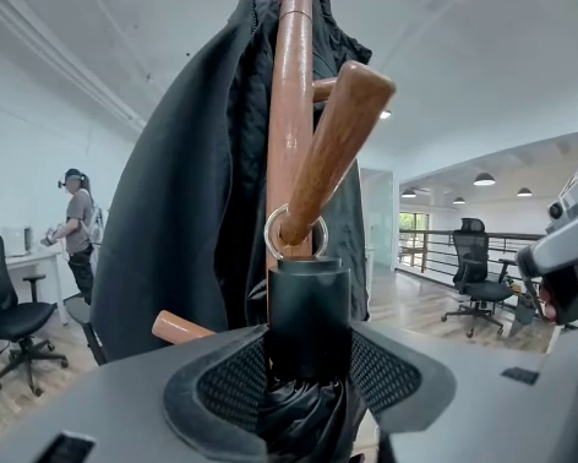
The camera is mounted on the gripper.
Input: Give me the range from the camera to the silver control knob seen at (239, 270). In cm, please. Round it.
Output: not in this picture
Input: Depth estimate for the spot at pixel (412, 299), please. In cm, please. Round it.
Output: around 229 centimeters
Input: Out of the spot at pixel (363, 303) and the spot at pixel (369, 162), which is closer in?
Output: the spot at pixel (363, 303)
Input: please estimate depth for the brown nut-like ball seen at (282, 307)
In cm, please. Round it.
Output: not found
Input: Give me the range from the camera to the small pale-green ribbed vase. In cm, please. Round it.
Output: no small pale-green ribbed vase in this image
